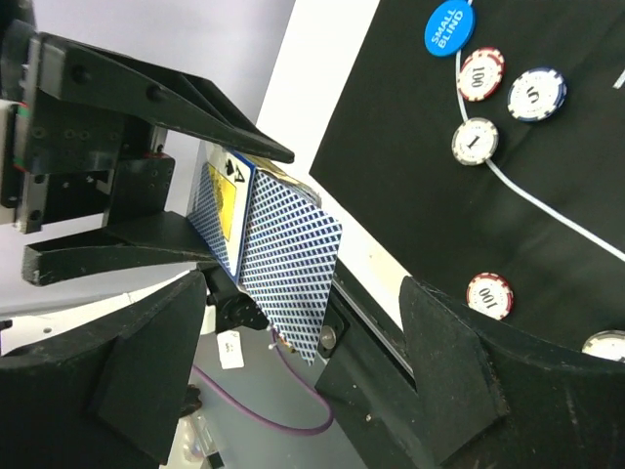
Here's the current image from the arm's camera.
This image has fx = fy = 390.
Using the usual image convention with the origin at the top-left corner, which has a smaller row index: the blue disc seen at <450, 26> or the chip seen at <489, 292>?
the blue disc
Which way, right or left, would I slide the gripper in a photo edit to move it toward the chip seen at <489, 292>?
right
In a selfie-style mirrored version of this photo, is the blue disc on the left side?
yes
If a waterline drawn on the image rose steadily from its bottom edge, which of the blue disc or the chip seen at <489, 292> would it reach last?
the blue disc
Which half of a mirrored copy of this photo contains the blue disc, right or left?
left
